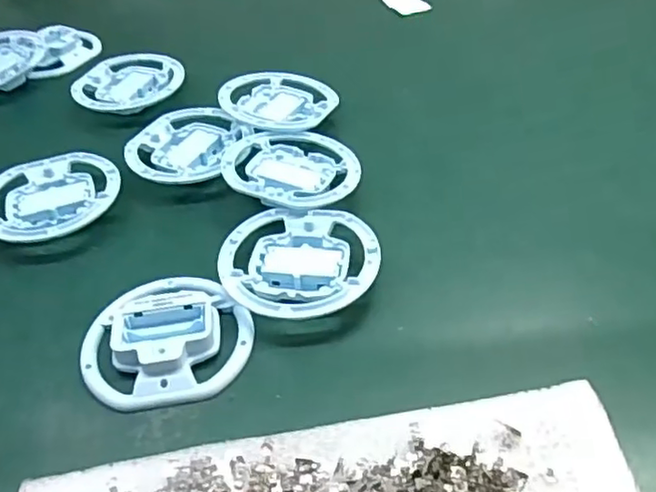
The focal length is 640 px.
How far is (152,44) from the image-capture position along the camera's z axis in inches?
39.47

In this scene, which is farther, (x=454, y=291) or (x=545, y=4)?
(x=545, y=4)

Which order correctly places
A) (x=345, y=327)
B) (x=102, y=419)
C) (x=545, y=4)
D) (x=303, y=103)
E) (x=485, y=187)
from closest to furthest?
(x=102, y=419)
(x=345, y=327)
(x=485, y=187)
(x=303, y=103)
(x=545, y=4)

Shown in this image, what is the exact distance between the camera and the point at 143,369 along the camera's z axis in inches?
14.79

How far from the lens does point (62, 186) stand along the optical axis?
0.53 metres

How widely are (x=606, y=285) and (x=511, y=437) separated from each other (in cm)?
14.7

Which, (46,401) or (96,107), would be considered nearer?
(46,401)

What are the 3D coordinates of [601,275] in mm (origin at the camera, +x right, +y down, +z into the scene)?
(184, 20, 430)

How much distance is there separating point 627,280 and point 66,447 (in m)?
0.36

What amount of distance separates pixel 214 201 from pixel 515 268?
24.0 centimetres

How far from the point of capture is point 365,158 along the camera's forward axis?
1.805 feet

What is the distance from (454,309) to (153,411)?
19.8cm

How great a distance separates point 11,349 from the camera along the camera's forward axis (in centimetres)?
40.6

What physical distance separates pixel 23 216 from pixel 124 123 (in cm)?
14.7

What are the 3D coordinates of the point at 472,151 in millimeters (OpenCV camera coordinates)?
(128, -84, 568)

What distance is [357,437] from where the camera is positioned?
1.100 feet

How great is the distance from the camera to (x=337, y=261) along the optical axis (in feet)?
1.43

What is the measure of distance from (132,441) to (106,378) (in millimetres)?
46

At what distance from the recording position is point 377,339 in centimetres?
40.1

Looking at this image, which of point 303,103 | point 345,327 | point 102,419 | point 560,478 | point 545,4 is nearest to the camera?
point 560,478

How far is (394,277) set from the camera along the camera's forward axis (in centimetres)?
43.5

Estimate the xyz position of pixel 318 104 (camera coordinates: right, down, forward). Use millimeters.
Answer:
(-9, -130, 588)

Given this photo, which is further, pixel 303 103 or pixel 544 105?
pixel 544 105
